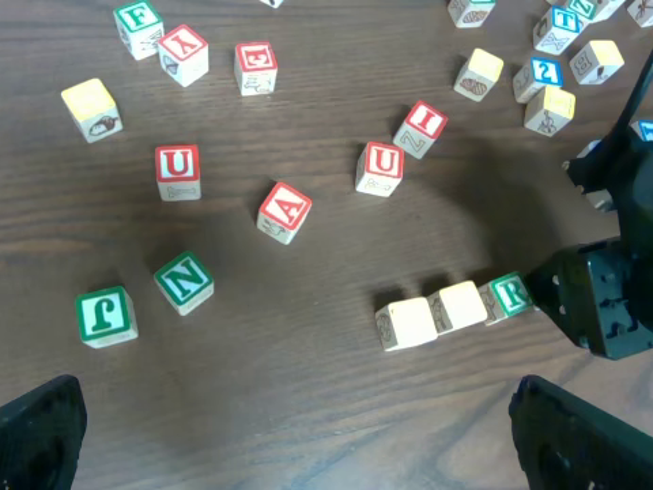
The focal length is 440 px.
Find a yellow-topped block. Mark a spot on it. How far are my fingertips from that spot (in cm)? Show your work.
Where the fingertips would meet: at (289, 402), depth ≈ 9.5 cm
Yellow-topped block: at (87, 97), depth ≈ 32.4 cm
Ahead = object depth − fingertip depth = 32.4 − 9.5 = 22.9 cm
Right of the fingertips ≈ -15.1 cm
Down from the fingertips ≈ -14.3 cm
Straight-line distance = √(ahead² + right² + down²) = √(22.9² + (-15.1)² + (-14.3)²) = 30.9 cm
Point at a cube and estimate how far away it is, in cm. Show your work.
Pixel: (108, 321)
Opposite edges: (80, 324), (133, 311)
Size in pixels = √((133 − 80)² + (324 − 311)²) = 55 px
Physical size ≈ 3.2 cm
Distance = focal length × physical size / size in pixels = 440 × 3.2 / 55 = 25.6 cm
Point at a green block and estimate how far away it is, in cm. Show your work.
Pixel: (184, 278)
Opposite edges: (166, 297), (204, 267)
Size in pixels = √((204 − 166)² + (297 − 267)²) = 48 px
Physical size ≈ 3.1 cm
Distance = focal length × physical size / size in pixels = 440 × 3.1 / 48 = 28.4 cm
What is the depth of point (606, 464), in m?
0.07
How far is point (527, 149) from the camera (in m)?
0.42
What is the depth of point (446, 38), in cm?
45.3
